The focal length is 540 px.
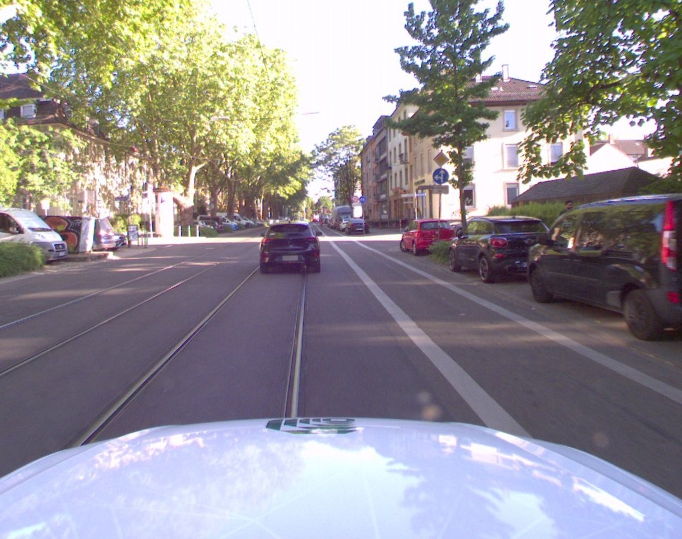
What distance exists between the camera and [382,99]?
1930 centimetres

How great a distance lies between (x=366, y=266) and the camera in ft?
56.9

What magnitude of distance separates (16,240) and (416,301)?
606 inches

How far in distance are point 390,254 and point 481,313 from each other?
1411cm

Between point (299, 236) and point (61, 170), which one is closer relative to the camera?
point (299, 236)

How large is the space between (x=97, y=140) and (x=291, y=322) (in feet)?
178

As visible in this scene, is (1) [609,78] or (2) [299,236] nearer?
(2) [299,236]

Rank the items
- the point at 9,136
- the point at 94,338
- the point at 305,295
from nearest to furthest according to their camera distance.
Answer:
the point at 94,338
the point at 305,295
the point at 9,136

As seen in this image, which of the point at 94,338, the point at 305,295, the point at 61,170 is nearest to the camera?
the point at 94,338

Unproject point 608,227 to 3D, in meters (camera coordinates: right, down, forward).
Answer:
(3.66, -0.61, 7.79)

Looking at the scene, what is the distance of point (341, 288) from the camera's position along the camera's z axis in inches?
468

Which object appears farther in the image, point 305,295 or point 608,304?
point 305,295

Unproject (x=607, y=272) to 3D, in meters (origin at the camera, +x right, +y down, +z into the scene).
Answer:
(3.53, 0.00, 7.60)

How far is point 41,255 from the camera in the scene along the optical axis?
17.9 m

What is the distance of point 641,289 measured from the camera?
7.13 m

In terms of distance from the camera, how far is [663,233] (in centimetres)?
676

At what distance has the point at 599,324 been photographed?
814cm

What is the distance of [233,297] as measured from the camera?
1073 centimetres

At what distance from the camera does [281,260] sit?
14332mm

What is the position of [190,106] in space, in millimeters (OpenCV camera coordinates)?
(-12399, -13156, 42414)

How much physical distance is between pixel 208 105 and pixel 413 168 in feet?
67.0

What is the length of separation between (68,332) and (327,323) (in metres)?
3.72

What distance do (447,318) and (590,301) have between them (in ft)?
7.06
